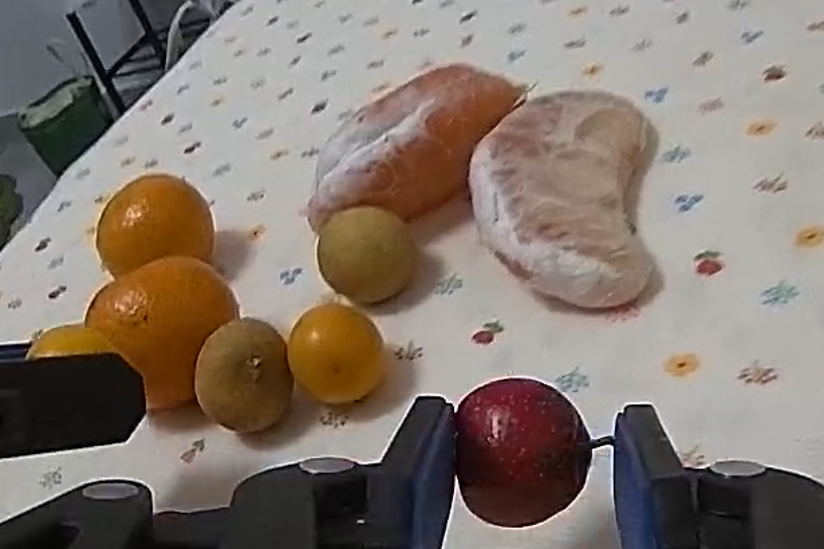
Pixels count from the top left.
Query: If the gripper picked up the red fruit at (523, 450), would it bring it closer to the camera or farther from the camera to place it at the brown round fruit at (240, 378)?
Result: farther
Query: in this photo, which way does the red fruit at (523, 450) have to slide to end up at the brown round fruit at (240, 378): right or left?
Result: left
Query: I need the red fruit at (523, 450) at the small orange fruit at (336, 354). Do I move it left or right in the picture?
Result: left
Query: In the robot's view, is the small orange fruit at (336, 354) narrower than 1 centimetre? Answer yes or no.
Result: no
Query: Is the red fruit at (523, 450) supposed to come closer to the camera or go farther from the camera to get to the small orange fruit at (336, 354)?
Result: farther
